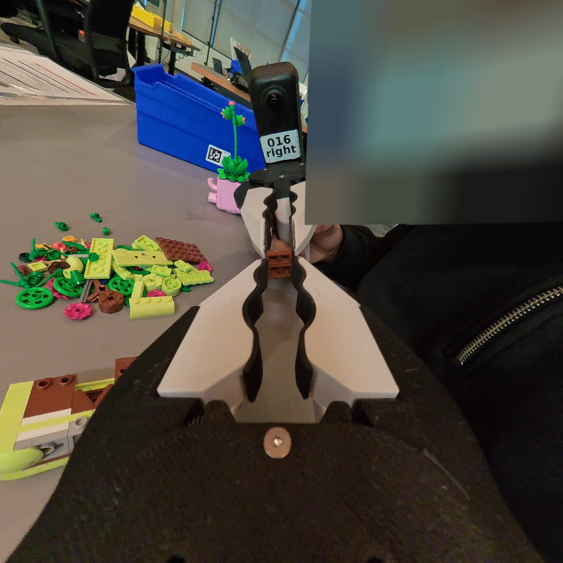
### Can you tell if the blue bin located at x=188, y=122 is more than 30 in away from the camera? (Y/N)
N

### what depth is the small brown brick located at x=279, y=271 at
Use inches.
5.8 in

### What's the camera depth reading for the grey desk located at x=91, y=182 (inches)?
11.3 in

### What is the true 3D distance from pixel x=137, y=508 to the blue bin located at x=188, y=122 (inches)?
19.4 in

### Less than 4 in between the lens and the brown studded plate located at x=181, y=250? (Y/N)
N

